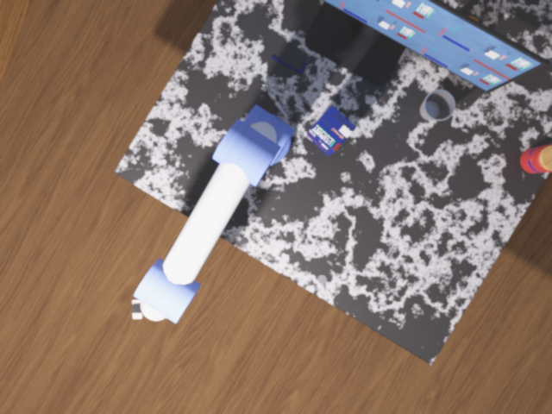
<question>What's the camera's distance to the box located at (330,131)? Answer in m.</question>
<answer>1.69</answer>
<question>Camera-to-spot at (410,56) range? Answer in m.</question>
<answer>1.90</answer>
<question>Order the monitor located at (420,34) and the cup located at (437,106) by distance to the camera: which is closest?</question>
<answer>monitor</answer>
<question>distance from camera to the spot at (409,294)? Answer in m.</question>
<answer>1.91</answer>
<question>Camera distance of the spot at (153,373)? Answer in m.</question>
<answer>2.64</answer>
<question>Along the viewing direction, how far away is the spot at (234,97)? Answer in m.</question>
<answer>1.90</answer>
<question>How far away from the viewer does the spot at (325,49) sit? Answer in m.</question>
<answer>1.89</answer>
